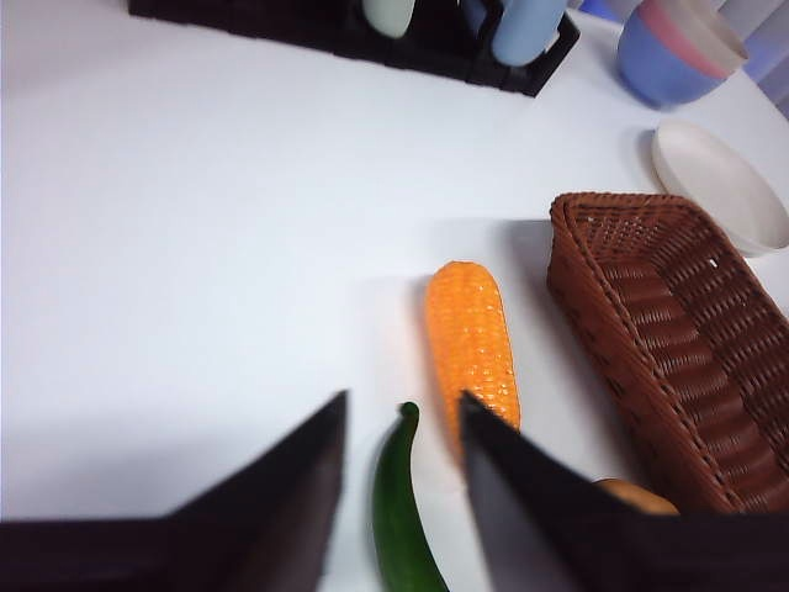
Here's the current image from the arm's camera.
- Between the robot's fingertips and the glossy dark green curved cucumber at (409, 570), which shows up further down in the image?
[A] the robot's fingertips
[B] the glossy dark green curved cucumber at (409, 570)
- B
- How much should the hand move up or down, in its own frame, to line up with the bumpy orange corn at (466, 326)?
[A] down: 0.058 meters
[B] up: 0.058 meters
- A
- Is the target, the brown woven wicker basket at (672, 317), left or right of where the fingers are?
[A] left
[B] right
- B
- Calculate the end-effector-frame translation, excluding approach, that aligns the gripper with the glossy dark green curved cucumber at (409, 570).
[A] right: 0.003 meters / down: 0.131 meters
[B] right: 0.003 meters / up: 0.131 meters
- A
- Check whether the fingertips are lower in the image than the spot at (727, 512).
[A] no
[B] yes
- A
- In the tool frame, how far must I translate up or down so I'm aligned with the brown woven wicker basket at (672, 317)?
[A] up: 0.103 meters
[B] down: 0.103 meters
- B
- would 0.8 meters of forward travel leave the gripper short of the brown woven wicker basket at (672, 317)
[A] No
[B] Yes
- A
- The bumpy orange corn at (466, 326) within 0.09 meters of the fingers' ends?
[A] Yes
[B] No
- B
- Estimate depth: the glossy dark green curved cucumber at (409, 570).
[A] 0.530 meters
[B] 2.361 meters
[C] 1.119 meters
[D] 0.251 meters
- D
